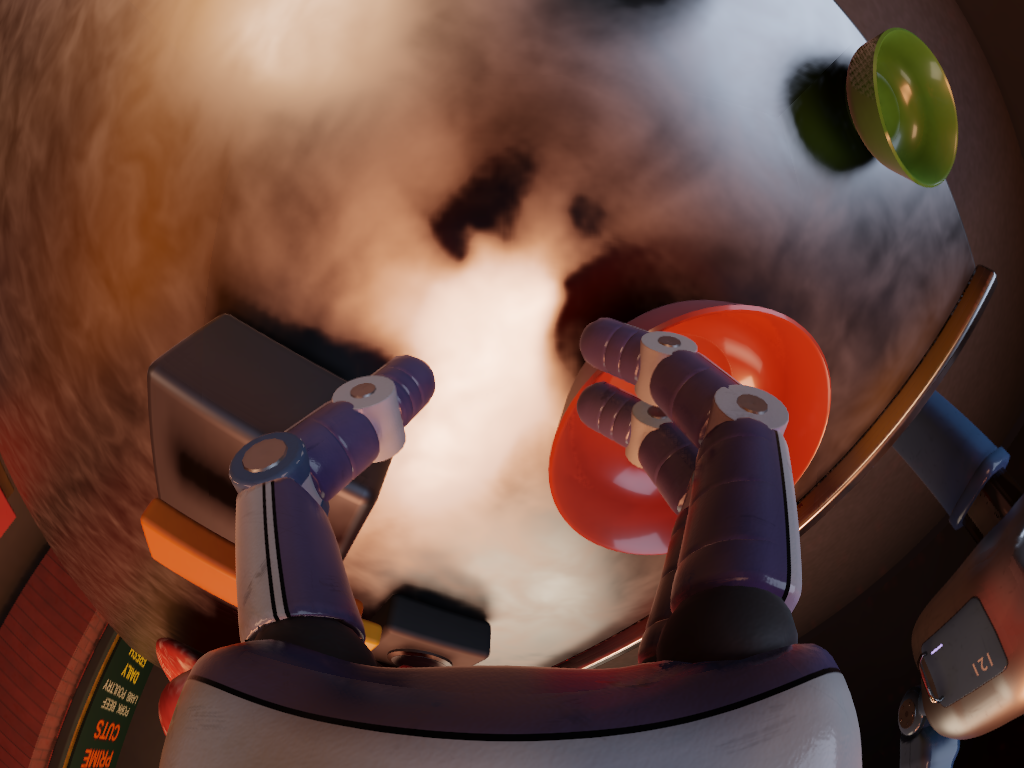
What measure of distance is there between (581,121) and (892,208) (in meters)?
0.214

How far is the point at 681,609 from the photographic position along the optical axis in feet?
0.135

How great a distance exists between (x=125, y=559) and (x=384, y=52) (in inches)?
31.70

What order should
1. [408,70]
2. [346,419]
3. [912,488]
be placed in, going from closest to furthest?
[346,419], [408,70], [912,488]

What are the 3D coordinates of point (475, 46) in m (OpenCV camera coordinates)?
(-0.016, -0.151, 0.130)

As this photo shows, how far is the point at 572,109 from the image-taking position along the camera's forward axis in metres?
0.146

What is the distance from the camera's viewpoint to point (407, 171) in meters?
0.161

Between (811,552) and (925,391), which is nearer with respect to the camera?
(925,391)

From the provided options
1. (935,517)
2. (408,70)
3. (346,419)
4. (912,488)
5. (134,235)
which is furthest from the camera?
(935,517)

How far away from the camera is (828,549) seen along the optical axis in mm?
1834

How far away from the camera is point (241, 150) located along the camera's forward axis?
0.147m

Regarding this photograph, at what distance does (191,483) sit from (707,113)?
0.329 m

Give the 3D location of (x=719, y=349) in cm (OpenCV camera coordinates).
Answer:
(11.5, -1.9, 19.7)

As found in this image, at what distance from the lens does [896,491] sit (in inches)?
63.22

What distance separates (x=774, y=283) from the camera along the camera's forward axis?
7.23 inches

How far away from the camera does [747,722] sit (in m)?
0.020

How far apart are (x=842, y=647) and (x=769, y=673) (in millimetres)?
5060

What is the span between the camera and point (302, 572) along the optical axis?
0.173 feet

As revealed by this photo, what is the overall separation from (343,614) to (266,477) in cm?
3.6

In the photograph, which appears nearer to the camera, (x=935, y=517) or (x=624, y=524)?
(x=624, y=524)

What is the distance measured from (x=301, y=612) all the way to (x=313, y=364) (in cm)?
18.4

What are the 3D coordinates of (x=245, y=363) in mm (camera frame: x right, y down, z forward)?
(-137, -11, 171)

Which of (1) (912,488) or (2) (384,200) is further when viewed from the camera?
(1) (912,488)
